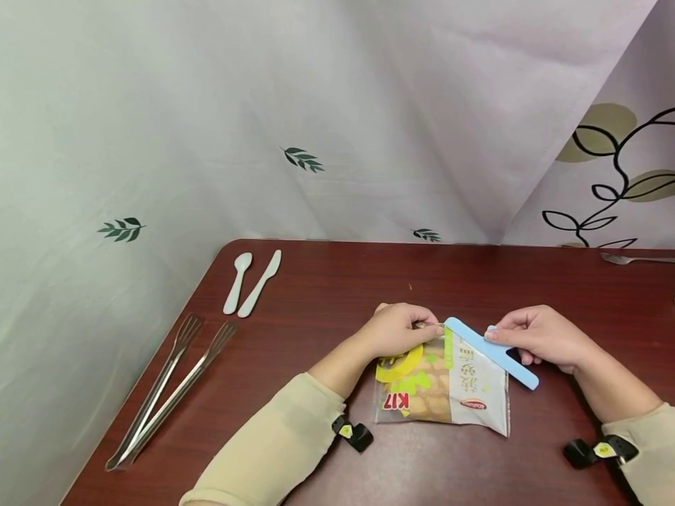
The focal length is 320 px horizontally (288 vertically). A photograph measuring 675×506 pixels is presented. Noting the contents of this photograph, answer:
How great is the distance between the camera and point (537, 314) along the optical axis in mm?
422

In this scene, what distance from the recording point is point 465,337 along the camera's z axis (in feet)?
1.517

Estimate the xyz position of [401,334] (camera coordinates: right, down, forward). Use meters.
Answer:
(0.090, 0.126, 0.445)

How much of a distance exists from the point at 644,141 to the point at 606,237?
22.4 cm

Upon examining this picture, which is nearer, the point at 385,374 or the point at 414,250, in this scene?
the point at 385,374

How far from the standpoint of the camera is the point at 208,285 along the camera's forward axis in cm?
66.6

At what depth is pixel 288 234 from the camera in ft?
2.299

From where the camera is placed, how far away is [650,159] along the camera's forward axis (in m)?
0.388

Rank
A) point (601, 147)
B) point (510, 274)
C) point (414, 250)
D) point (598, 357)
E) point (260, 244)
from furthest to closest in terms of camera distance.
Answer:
point (260, 244)
point (414, 250)
point (510, 274)
point (601, 147)
point (598, 357)

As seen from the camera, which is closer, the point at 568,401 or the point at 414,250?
the point at 568,401

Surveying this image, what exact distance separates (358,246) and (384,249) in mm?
54

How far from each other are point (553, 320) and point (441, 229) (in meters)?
0.265

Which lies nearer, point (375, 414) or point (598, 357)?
point (598, 357)

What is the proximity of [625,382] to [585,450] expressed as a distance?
0.099 m

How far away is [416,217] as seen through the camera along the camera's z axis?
0.580 metres

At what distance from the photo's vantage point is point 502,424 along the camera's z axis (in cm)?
38.0

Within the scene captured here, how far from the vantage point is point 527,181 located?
333 mm

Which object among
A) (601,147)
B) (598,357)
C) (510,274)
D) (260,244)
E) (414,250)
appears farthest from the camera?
(260,244)

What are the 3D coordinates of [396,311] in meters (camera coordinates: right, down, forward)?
(0.088, 0.095, 0.471)

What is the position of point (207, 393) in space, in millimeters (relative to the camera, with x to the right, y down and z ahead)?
(-194, 235, 519)

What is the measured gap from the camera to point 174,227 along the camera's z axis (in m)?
0.612

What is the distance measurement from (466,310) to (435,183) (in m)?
0.238

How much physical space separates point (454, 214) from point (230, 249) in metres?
0.469
